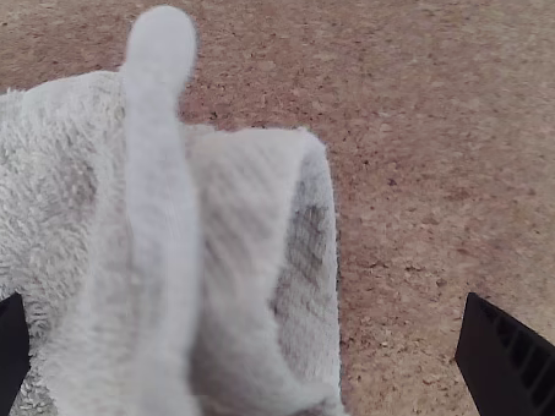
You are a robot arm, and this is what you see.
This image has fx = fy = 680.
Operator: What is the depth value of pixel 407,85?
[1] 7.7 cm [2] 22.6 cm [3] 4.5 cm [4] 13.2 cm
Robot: [4]
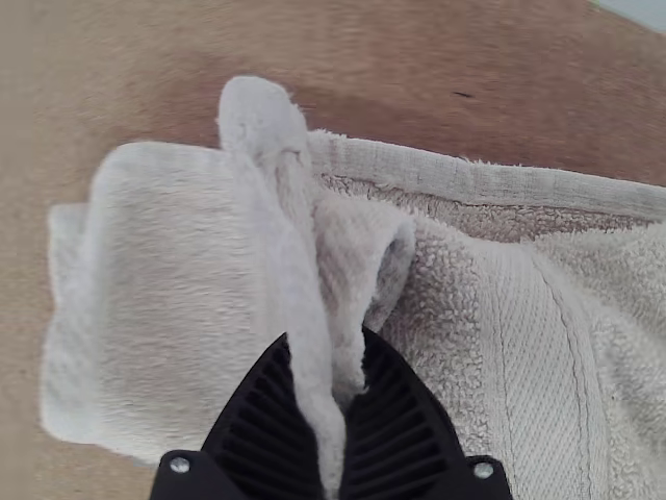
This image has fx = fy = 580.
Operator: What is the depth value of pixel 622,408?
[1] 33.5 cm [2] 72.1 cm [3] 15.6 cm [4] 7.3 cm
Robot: [3]
